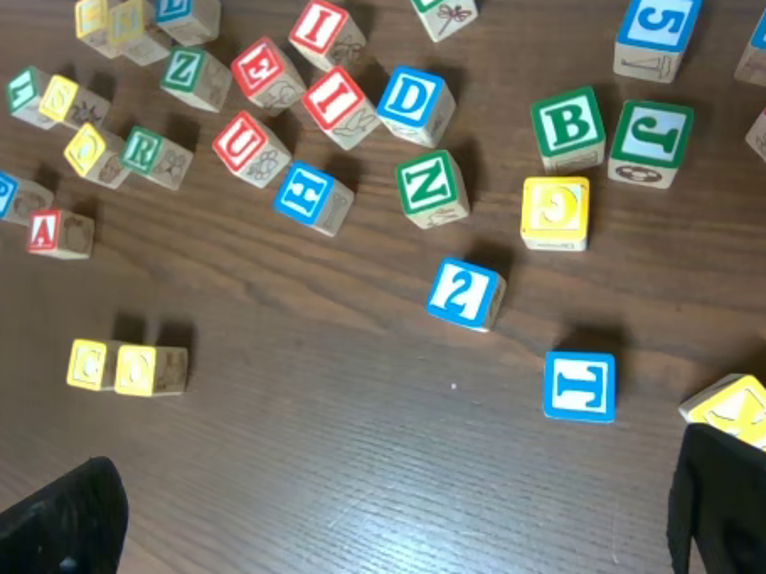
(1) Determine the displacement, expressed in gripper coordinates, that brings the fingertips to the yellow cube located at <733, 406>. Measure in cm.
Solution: Right 14.4 cm / down 6.6 cm / forward 11.3 cm.
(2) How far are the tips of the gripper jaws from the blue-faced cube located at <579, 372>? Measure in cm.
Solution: ~17.6 cm.
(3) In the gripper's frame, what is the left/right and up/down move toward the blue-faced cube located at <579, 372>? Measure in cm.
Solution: Right 8.8 cm / down 6.6 cm.
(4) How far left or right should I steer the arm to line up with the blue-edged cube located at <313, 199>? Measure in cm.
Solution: Left 4.0 cm.
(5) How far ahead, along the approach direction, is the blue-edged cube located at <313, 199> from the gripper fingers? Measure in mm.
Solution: ~227 mm.
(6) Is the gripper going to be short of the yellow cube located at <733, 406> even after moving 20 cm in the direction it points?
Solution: No.
